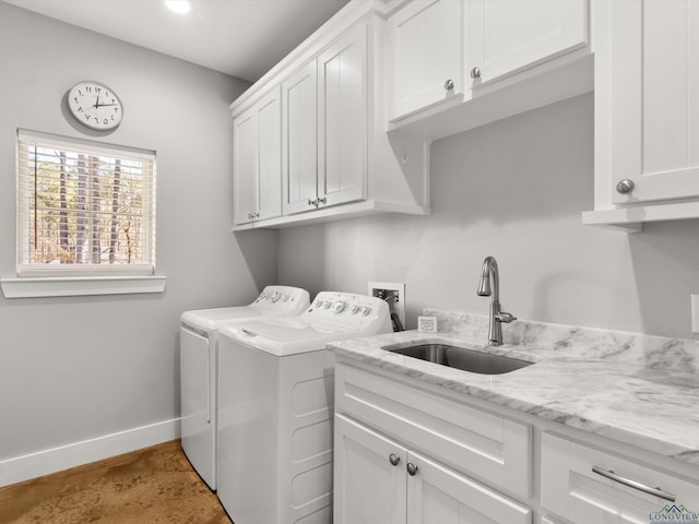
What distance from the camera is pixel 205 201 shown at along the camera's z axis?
113 inches

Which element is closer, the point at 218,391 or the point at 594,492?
the point at 594,492

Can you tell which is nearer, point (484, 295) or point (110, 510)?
point (484, 295)

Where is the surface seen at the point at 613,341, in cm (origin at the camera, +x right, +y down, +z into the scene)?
(89, 27, 131)

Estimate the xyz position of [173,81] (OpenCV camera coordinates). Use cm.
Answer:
(-125, -128, 273)

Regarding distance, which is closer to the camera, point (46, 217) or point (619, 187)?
point (619, 187)

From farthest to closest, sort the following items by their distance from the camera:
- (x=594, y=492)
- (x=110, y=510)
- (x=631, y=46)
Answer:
(x=110, y=510) > (x=631, y=46) > (x=594, y=492)

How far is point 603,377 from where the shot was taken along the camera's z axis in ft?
3.59

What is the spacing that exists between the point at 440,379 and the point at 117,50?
2849 mm

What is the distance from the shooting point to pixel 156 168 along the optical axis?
2.66 m

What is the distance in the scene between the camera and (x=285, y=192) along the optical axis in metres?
2.35

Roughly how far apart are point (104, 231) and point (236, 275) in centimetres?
92

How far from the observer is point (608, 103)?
1043mm

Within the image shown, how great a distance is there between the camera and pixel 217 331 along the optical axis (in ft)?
6.70

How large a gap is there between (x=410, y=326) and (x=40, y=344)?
2.15m

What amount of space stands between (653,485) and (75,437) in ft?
9.44

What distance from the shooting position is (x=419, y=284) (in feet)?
6.52

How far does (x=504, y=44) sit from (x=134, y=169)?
239 cm

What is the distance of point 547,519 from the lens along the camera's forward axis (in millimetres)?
887

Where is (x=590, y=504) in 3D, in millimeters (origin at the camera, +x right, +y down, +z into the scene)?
(504, 509, 809)

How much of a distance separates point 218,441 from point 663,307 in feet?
6.60

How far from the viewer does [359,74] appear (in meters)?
1.76

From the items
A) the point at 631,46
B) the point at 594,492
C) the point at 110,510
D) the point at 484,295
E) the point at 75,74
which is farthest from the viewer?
the point at 75,74
